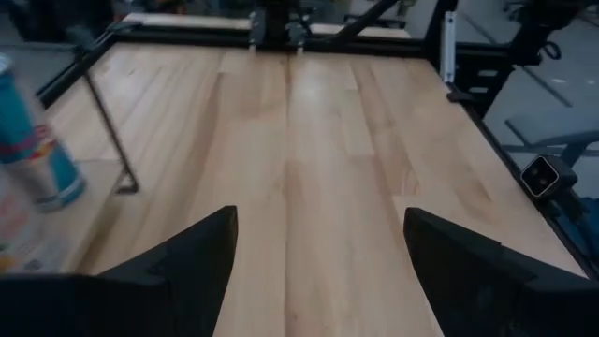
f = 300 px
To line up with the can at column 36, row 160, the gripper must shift left.
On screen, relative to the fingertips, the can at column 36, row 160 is higher.
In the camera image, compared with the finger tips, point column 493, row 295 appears lower.
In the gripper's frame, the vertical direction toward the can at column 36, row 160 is down.
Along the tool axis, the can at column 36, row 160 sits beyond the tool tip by 14.7 centimetres.
